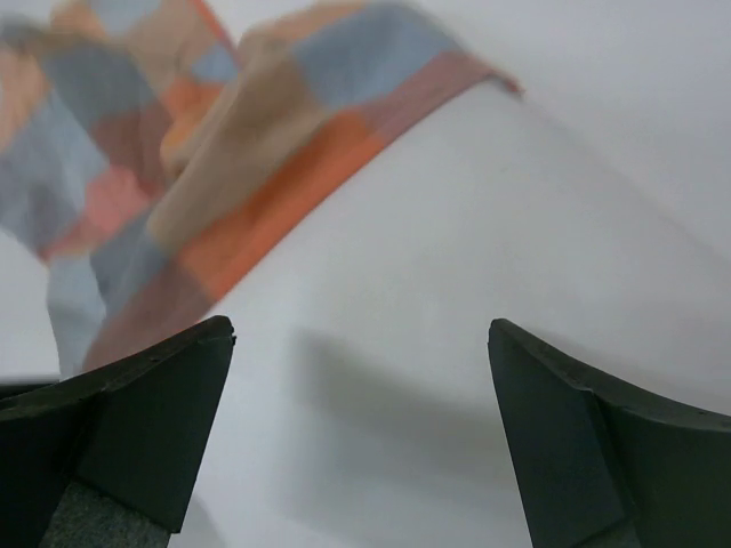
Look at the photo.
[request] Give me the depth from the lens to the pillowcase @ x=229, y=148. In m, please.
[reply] 0.194
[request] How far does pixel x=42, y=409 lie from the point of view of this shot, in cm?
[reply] 7.3
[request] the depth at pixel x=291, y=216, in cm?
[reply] 21.7
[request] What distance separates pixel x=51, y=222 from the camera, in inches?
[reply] 19.1
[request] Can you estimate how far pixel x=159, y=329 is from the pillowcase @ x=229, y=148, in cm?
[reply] 9.0
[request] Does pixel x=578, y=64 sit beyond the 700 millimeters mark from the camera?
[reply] no
